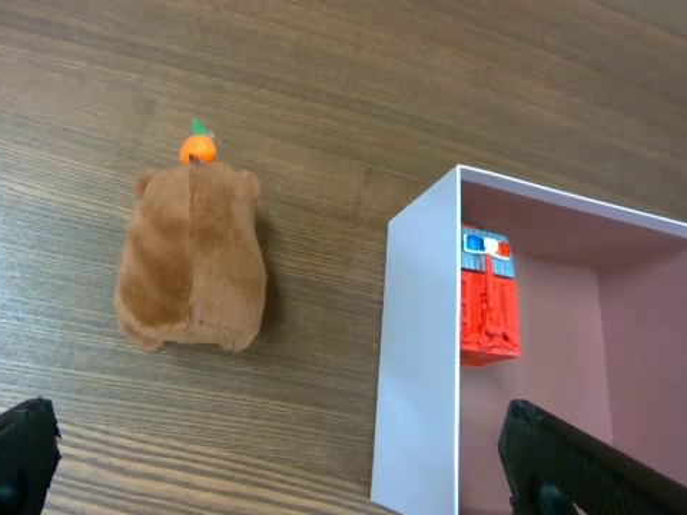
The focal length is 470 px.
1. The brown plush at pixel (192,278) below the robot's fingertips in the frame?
No.
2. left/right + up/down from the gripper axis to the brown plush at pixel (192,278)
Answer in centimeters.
You'd move 4.1 cm to the left and 3.2 cm down.
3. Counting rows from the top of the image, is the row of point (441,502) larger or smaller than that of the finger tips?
The row number is larger for point (441,502).
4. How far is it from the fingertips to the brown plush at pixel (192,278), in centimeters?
Close to 13.2 cm.
